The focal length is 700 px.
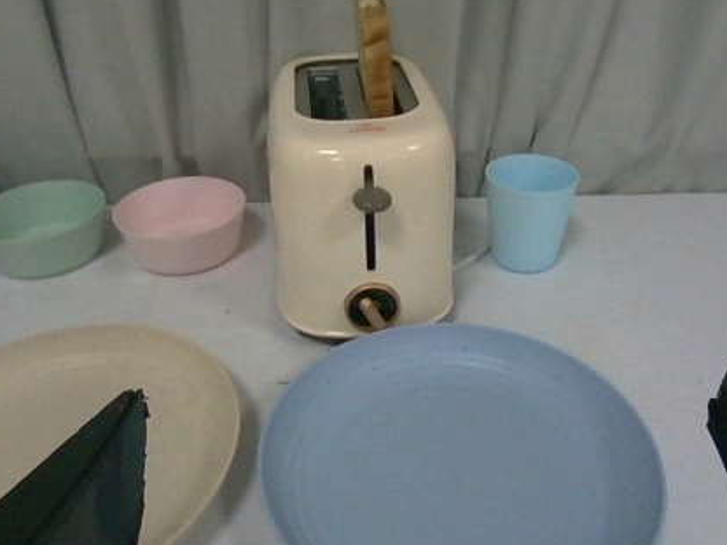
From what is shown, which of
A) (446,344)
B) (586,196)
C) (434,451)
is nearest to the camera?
(434,451)

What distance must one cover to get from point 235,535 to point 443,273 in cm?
23.0

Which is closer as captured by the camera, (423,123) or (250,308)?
(423,123)

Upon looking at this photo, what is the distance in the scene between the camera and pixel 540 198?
0.56 meters

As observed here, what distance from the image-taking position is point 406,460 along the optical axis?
429 millimetres

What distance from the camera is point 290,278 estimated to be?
0.51 meters

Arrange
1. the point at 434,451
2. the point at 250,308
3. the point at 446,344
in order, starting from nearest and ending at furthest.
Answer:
the point at 434,451, the point at 446,344, the point at 250,308

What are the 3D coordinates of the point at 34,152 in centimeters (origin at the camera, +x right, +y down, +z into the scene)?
(-32.8, -11.9, 67.6)

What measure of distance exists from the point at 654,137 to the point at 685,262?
13.8 centimetres

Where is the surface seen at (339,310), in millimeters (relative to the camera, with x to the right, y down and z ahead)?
(-17, 27, 501)

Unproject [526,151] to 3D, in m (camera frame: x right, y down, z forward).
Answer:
(0.160, -0.120, 0.684)

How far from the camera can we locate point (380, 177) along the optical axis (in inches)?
17.79

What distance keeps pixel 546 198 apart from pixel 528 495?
25.0cm

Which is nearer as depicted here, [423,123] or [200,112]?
[423,123]

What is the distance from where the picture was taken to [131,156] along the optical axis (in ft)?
2.25

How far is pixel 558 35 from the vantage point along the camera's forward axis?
0.61 meters

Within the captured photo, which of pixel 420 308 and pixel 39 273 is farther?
pixel 39 273

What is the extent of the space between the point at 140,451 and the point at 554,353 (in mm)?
413

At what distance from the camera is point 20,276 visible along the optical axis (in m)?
0.61

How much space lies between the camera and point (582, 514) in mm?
392

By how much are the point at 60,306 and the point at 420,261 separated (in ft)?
1.02

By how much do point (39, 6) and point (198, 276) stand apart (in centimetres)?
27.7

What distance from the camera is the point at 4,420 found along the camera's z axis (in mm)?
452
